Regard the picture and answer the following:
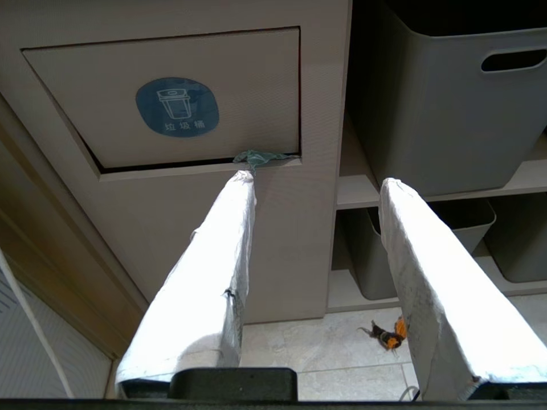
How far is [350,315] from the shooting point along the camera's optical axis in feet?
3.231

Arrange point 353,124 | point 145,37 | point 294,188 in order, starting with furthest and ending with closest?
point 353,124 > point 294,188 > point 145,37

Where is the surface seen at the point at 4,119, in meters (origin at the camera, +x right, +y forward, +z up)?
(-0.314, 0.444, 0.099)

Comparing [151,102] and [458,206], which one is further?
[458,206]

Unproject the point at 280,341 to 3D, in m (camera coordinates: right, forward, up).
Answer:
(0.017, 0.956, -0.352)

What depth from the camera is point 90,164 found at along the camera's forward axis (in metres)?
0.532

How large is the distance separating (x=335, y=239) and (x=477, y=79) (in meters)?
0.693

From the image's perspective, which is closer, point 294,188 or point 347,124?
point 294,188

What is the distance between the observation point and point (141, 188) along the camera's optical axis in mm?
569

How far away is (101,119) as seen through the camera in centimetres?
48.7

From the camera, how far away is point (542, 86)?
18.72 inches

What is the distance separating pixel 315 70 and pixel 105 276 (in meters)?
0.515

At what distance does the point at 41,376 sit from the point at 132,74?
507 millimetres

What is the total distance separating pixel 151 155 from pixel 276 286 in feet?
1.382

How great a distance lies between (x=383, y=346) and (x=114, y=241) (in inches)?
26.80

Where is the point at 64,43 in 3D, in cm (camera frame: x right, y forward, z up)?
(-21.9, 39.9, 17.0)

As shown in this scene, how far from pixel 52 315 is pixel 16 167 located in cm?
29.7

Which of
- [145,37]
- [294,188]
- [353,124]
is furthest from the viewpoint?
[353,124]

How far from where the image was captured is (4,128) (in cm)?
44.4

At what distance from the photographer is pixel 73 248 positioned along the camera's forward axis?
608 mm

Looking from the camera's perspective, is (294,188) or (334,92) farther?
(294,188)

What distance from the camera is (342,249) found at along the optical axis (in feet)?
3.525

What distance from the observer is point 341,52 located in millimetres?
424
